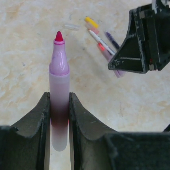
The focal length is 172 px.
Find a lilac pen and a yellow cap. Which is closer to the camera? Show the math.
Lilac pen: pixel (59, 79), depth ≈ 10.9 cm
Yellow cap: pixel (91, 21), depth ≈ 45.7 cm
Depths: 10.9 < 45.7
Answer: lilac pen
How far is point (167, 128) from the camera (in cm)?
39.3
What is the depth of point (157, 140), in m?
0.03
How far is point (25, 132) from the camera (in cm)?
7.0
